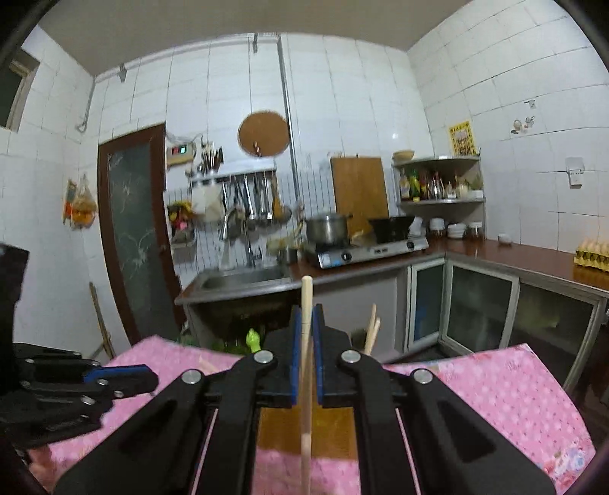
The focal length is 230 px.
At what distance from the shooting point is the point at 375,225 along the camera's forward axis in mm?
1412

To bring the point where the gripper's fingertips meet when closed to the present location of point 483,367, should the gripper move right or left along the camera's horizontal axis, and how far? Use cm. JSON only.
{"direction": "right", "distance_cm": 35.2}

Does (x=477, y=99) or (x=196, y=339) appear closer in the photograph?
(x=196, y=339)

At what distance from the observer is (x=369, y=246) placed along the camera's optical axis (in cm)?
124.8

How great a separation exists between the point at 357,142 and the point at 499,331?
1605 millimetres

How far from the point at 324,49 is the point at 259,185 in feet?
4.581

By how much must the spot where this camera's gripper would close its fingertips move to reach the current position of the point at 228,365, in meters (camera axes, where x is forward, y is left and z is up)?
(0.336, 0.176, -0.225)

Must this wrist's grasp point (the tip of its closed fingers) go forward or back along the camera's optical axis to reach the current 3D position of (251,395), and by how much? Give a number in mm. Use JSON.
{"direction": "back", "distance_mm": 69}

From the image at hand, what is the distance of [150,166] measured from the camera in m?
1.341

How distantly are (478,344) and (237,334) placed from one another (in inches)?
58.66

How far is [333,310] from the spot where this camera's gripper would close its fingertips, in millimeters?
1111

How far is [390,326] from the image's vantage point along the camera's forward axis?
131.6 centimetres

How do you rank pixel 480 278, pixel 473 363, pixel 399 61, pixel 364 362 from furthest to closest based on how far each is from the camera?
1. pixel 399 61
2. pixel 480 278
3. pixel 473 363
4. pixel 364 362

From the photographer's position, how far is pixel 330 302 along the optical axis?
1.183m

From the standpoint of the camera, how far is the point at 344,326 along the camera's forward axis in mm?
1232

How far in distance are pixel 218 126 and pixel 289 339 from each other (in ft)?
5.617

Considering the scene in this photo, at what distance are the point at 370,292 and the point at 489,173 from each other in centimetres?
128.9

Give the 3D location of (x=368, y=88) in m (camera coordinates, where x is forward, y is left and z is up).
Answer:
(1.611, -0.540, 1.379)

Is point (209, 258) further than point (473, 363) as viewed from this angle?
Yes

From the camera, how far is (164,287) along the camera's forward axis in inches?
58.54

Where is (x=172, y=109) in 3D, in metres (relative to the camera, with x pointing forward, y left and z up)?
(1.304, 0.987, 1.048)

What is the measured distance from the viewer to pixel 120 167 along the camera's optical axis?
1280mm

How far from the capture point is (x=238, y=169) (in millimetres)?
1406

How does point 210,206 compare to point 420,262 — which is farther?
point 210,206

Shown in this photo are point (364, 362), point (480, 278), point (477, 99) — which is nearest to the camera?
point (364, 362)

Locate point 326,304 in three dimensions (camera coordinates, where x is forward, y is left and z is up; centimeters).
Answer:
(117.9, -10.7, -27.9)

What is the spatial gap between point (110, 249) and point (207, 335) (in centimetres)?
107.9
